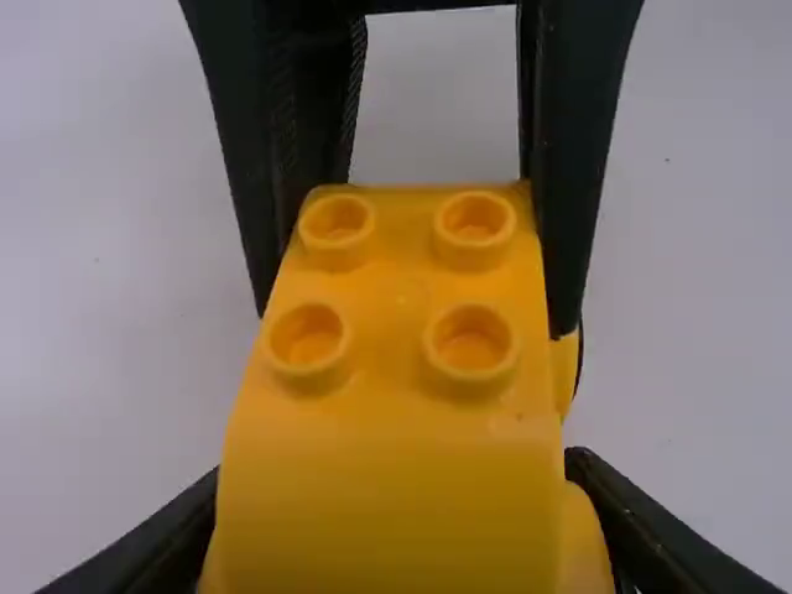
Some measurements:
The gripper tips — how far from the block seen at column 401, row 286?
5.0 cm
